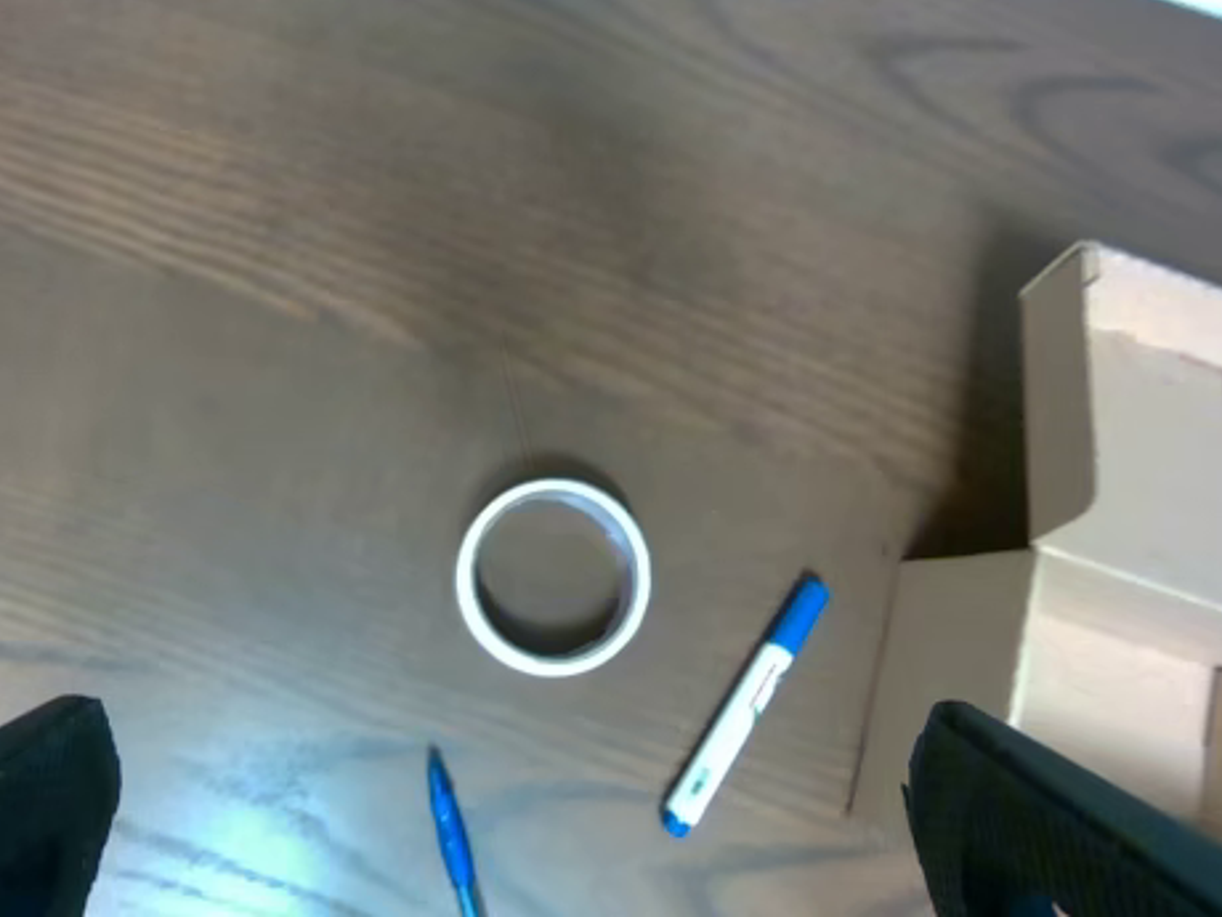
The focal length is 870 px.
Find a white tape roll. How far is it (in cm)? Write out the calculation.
Location: (556, 490)
Edges: (552, 479), (552, 676)
Span in pixels = 676 - 479 = 197 px
Real span ≈ 9.3 cm
Depth = focal length · real span / span in pixels = 870 · 9.3 / 197 = 41.1 cm
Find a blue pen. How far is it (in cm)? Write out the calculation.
Location: (745, 705)
Edges: (670, 830), (820, 580)
Span in pixels = √((820 - 670)² + (830 - 580)²) = 292 px
Real span ≈ 14.1 cm
Depth = focal length · real span / span in pixels = 870 · 14.1 / 292 = 42.0 cm
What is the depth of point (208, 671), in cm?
40.0
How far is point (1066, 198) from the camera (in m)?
0.503
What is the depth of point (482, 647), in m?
0.417
